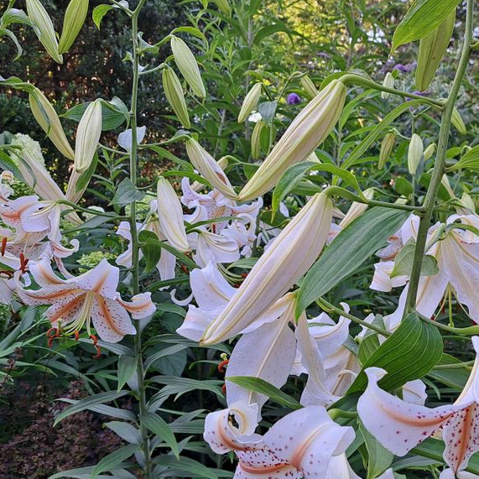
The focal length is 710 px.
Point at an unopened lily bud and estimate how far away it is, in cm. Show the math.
Position in the image: (275, 269)
Edges: (213, 343), (330, 202)
Size in pixels = √((330 − 213)² + (343 − 202)²) = 183 px
Physical size ≈ 13.0 cm
Depth = focal length × physical size / size in pixels = 710 × 13.0 / 183 = 50.4 cm
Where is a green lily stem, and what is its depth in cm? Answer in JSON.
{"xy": [133, 273], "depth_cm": 92.0}
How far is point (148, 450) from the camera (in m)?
0.921
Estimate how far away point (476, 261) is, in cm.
60.5
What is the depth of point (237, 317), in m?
0.496
